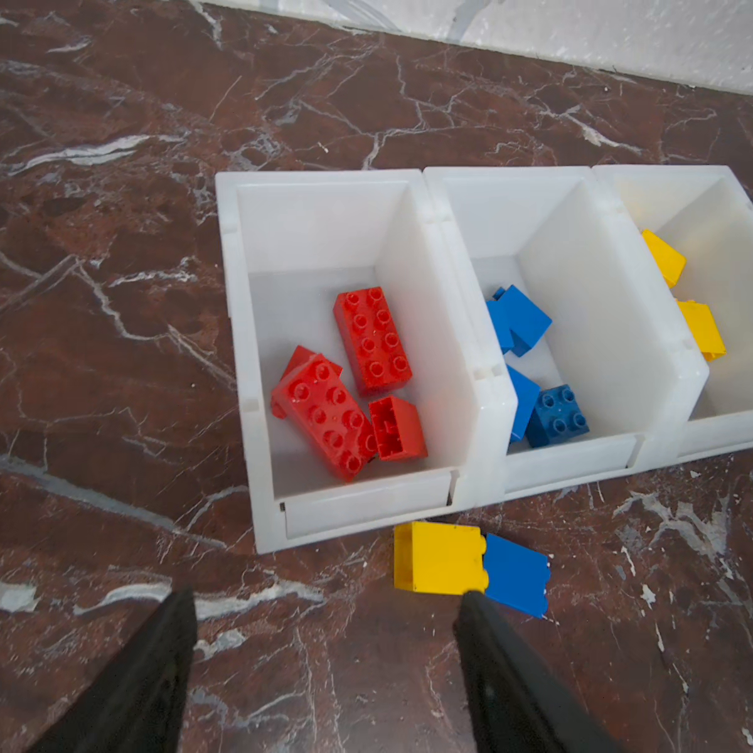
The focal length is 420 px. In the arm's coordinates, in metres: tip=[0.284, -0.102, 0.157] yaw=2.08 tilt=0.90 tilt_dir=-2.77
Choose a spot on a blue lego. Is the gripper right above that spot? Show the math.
Blue lego: pixel (518, 568)
Where the gripper would land: (274, 596)
Error right in the image ≈ 0.137 m
Error up in the image ≈ 0.012 m
Image right, in the arm's axes = (cos(yaw), sin(yaw)) = (cos(2.08), sin(2.08)) = (-0.487, 0.873)
Image up, in the arm's axes = (-sin(yaw), cos(yaw)) = (-0.873, -0.487)
Move = error right × image right + error up × image up = 0.137 × (-0.487, 0.873) + 0.012 × (-0.873, -0.487) = (-0.077, 0.114) m
Goal = tip + move = (0.284, -0.102) + (-0.077, 0.114) = (0.207, 0.012) m
Length of the move = √((-0.077)² + 0.114²) = 0.138 m
Lined up (within 0.02 m)? 0.138 ≥ 0.02, so no
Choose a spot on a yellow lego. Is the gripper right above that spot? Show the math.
Yellow lego: pixel (438, 550)
Where the gripper would land: (274, 596)
Error right in the image ≈ 0.083 m
Error up in the image ≈ 0.020 m
Image right, in the arm's axes = (cos(yaw), sin(yaw)) = (cos(2.08), sin(2.08)) = (-0.487, 0.873)
Image up, in the arm's axes = (-sin(yaw), cos(yaw)) = (-0.873, -0.487)
Move = error right × image right + error up × image up = 0.083 × (-0.487, 0.873) + 0.020 × (-0.873, -0.487) = (-0.058, 0.063) m
Goal = tip + move = (0.284, -0.102) + (-0.058, 0.063) = (0.226, -0.039) m
Length of the move = √((-0.058)² + 0.063²) = 0.086 m
Lined up (within 0.02 m)? 0.086 ≥ 0.02, so no
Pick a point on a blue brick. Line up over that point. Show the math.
Blue brick: pixel (531, 390)
Where the gripper would land: (274, 596)
Error right in the image ≈ 0.152 m
Error up in the image ≈ 0.106 m
Image right, in the arm's axes = (cos(yaw), sin(yaw)) = (cos(2.08), sin(2.08)) = (-0.487, 0.873)
Image up, in the arm's axes = (-sin(yaw), cos(yaw)) = (-0.873, -0.487)
Move = error right × image right + error up × image up = 0.152 × (-0.487, 0.873) + 0.106 × (-0.873, -0.487) = (-0.167, 0.081) m
Goal = tip + move = (0.284, -0.102) + (-0.167, 0.081) = (0.117, -0.021) m
Length of the move = √((-0.167)² + 0.081²) = 0.186 m
Lined up before moving (within 0.02 m)? 0.186 ≥ 0.02, so no
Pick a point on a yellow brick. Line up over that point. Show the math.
Yellow brick: pixel (706, 331)
Where the gripper would land: (274, 596)
Error right in the image ≈ 0.302 m
Error up in the image ≈ 0.158 m
Image right, in the arm's axes = (cos(yaw), sin(yaw)) = (cos(2.08), sin(2.08)) = (-0.487, 0.873)
Image up, in the arm's axes = (-sin(yaw), cos(yaw)) = (-0.873, -0.487)
Move = error right × image right + error up × image up = 0.302 × (-0.487, 0.873) + 0.158 × (-0.873, -0.487) = (-0.285, 0.187) m
Goal = tip + move = (0.284, -0.102) + (-0.285, 0.187) = (-0.001, 0.085) m
Length of the move = √((-0.285)² + 0.187²) = 0.341 m
Lined up before moving (within 0.02 m)? 0.341 ≥ 0.02, so no
